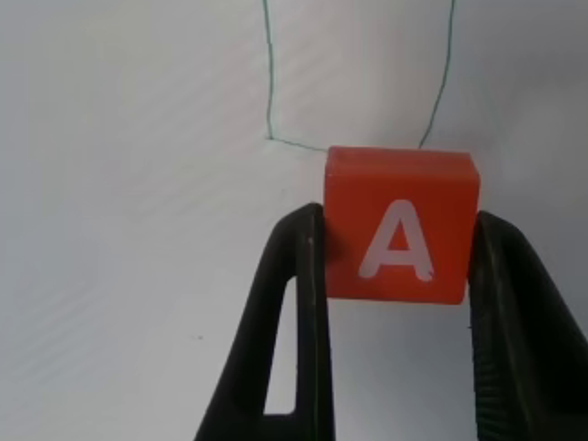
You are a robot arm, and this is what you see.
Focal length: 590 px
[request] how far is it the surface at <478, 149> to the surface at <510, 200>
[reply] 1.7 centimeters
[request] So how far away from us is the surface at <510, 200> in this picture?
[reply] 15.5 centimeters
[request] I'd like to know the distance between the surface at <409, 333> and the surface at <57, 162>.
[reply] 11.4 centimeters
[request] Compute the depth of the surface at <478, 149> in camera coordinates.
[reply] 15.2 centimeters
[request] Now find how far the surface at <198, 220> is from the surface at <536, 151>.
[reply] 9.5 centimeters
